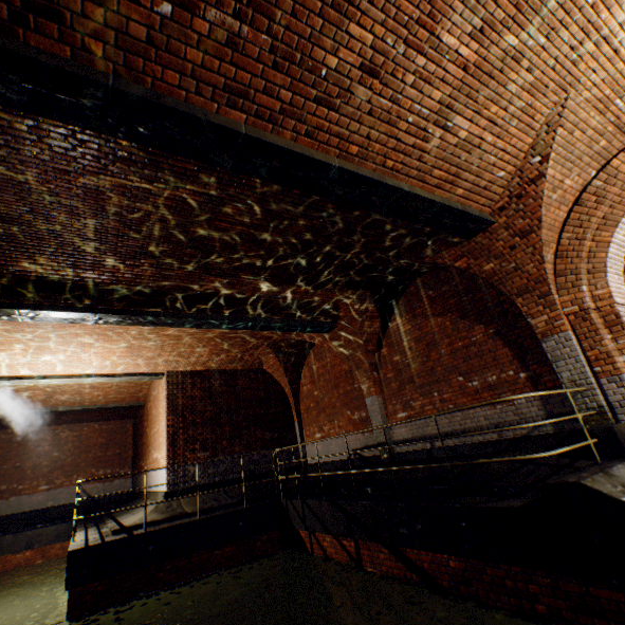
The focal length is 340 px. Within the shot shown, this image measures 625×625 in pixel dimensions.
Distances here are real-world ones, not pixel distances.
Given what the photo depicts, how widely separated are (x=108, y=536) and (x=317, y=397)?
7159 mm

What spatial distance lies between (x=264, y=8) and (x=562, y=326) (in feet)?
20.8

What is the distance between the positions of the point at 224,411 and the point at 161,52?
11026mm

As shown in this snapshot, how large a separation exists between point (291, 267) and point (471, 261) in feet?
12.0

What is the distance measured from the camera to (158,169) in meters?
4.14

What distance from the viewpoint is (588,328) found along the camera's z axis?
579cm

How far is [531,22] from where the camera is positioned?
11.8 feet

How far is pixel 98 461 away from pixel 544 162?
21.7 metres

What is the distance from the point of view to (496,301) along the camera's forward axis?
7.20 m

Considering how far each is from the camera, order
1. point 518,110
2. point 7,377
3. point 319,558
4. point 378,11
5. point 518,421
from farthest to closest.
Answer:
1. point 7,377
2. point 319,558
3. point 518,421
4. point 518,110
5. point 378,11

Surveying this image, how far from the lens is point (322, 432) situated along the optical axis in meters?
12.1

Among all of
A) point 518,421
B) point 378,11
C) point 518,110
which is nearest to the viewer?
point 378,11

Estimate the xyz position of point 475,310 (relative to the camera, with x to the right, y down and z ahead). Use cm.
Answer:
(358, -5, 758)

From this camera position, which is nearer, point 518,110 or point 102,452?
point 518,110

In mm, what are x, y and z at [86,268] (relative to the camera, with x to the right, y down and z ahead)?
(-4041, -790, 5904)

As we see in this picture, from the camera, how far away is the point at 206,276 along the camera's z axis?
693cm

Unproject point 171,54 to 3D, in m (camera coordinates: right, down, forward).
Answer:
(-1.27, -2.33, 3.00)

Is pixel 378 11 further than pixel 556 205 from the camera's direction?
No

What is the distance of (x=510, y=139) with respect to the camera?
16.1ft

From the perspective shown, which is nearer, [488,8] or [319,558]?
[488,8]

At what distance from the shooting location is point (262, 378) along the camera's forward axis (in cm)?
1343

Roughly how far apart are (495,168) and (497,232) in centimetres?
137

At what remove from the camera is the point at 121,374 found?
35.9ft
